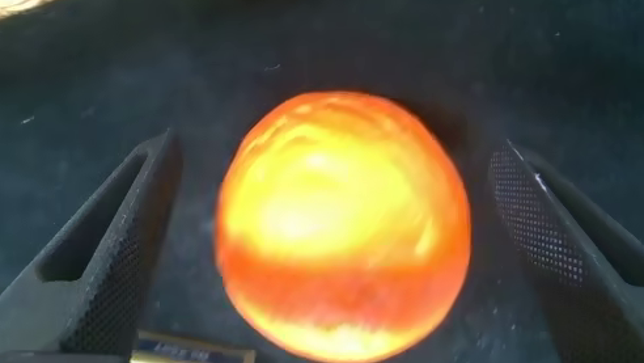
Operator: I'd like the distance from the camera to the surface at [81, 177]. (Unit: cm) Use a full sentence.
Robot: The distance between the lens and the surface at [81, 177] is 15.4 cm.
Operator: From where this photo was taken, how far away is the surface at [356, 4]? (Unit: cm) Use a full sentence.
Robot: The depth of the surface at [356, 4] is 13.4 cm.
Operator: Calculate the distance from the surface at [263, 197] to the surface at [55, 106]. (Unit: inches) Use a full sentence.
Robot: The surface at [263, 197] and the surface at [55, 106] sit about 3.7 in from each other.
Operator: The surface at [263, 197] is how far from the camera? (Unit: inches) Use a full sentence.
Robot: The surface at [263, 197] sits 4.1 in from the camera.
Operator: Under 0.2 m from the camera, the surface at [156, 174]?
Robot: Yes
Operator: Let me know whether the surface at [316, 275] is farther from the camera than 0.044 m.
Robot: Yes
